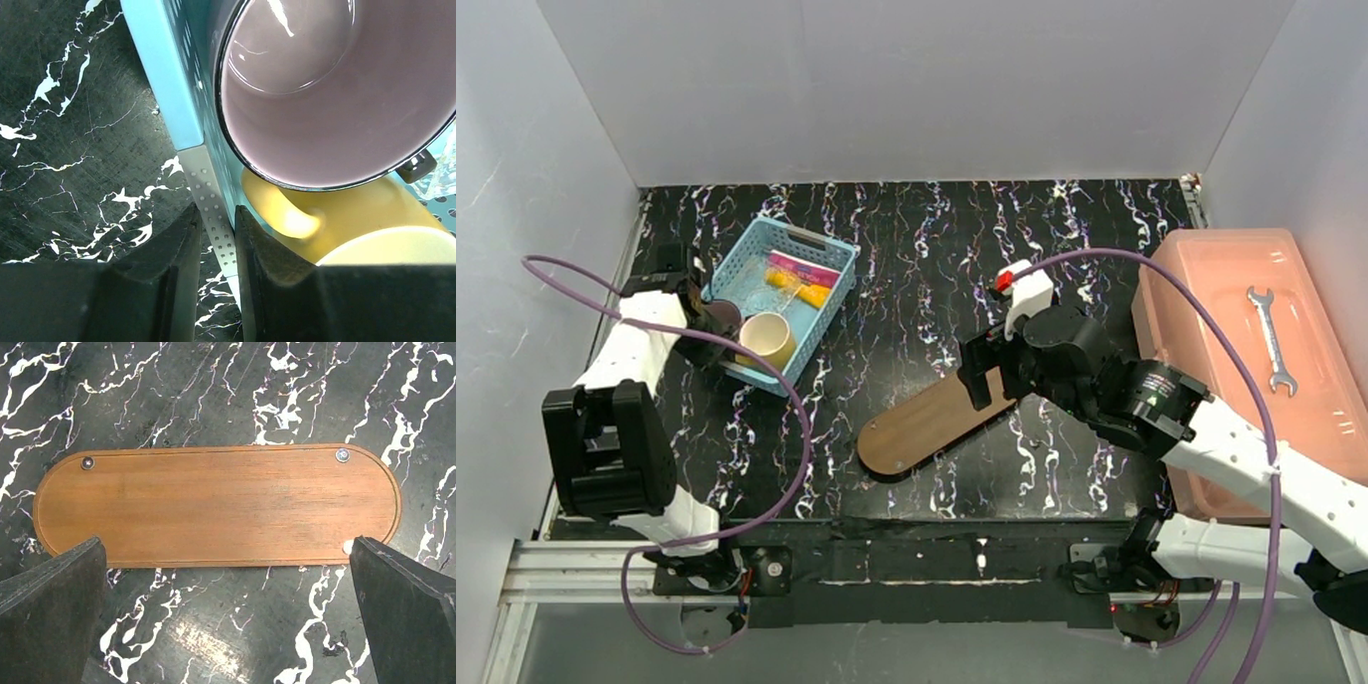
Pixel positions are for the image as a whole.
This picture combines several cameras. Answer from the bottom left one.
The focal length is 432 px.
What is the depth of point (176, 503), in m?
0.361
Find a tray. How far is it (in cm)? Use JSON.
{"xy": [210, 486], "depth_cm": 36.2}
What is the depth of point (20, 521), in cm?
39.5
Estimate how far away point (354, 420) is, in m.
0.392
